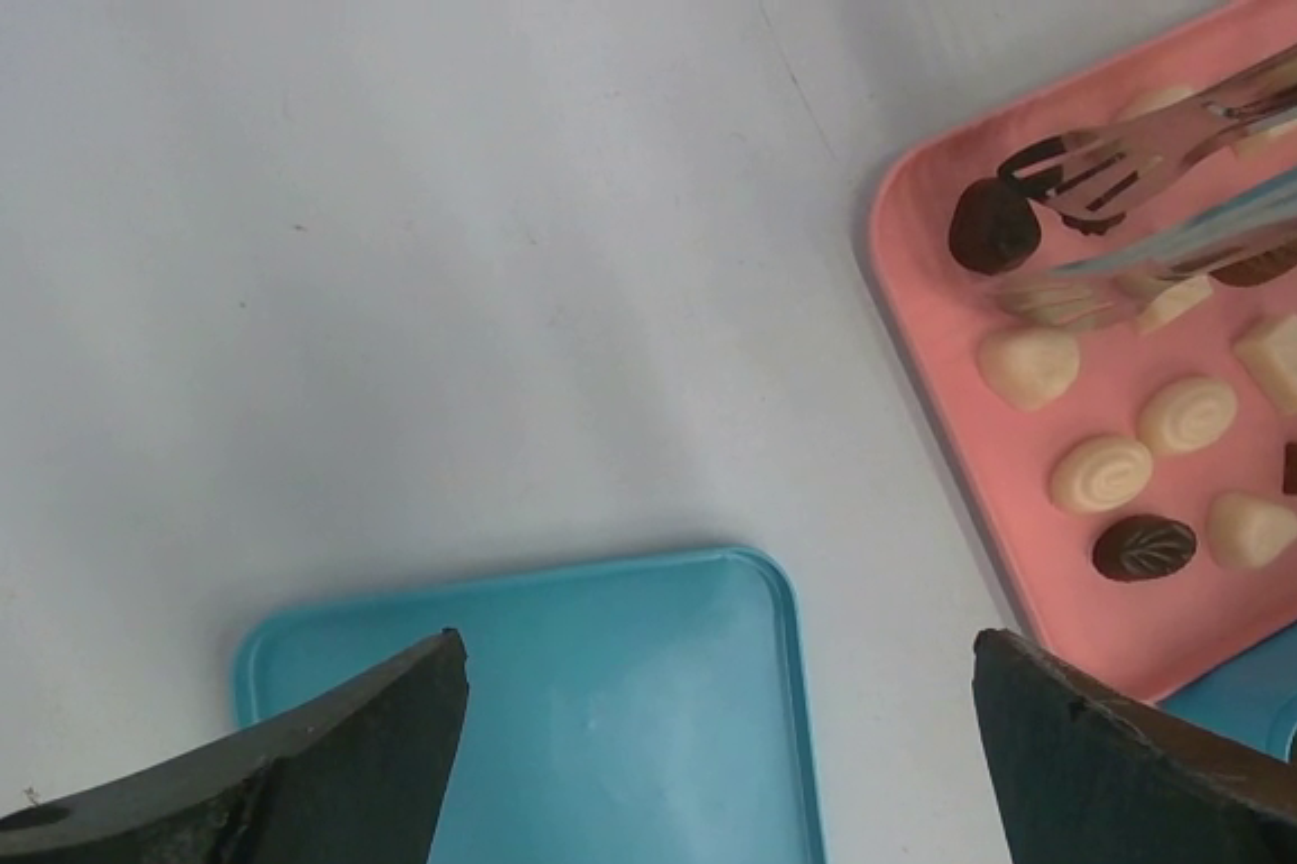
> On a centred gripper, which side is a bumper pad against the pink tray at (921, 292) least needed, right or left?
left
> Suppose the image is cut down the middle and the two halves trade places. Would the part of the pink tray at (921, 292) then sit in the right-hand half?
no
